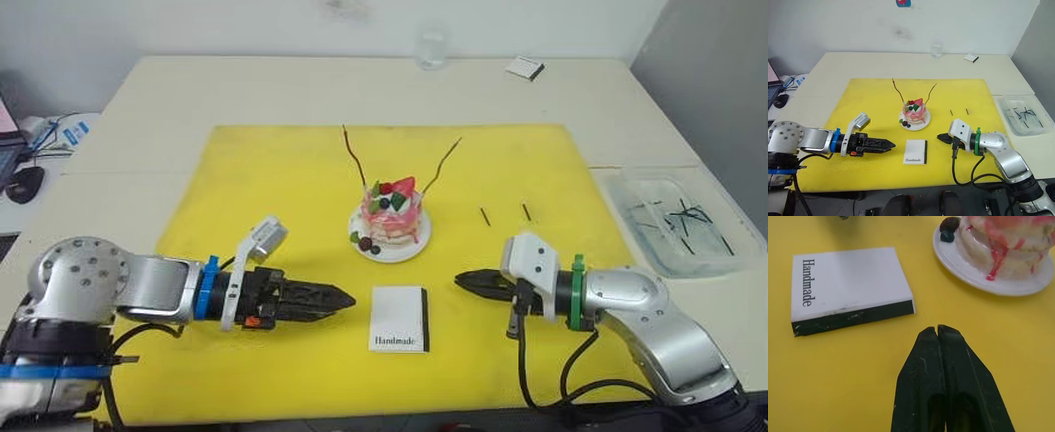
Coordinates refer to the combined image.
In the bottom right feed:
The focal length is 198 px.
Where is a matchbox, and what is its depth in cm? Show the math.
Location: (845, 289)
Edge pixels: (792, 296), (907, 283)
Apparent span = √((907 − 792)² + (296 − 283)²) = 116 px
Real span ≈ 8.0 cm
Depth = focal length × real span / apparent span = 198 × 8.0 / 116 = 13.7 cm
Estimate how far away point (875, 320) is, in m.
0.137
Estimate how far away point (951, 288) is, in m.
0.168
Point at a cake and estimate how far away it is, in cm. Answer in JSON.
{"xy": [1018, 232], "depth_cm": 14.3}
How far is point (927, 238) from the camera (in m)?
0.201
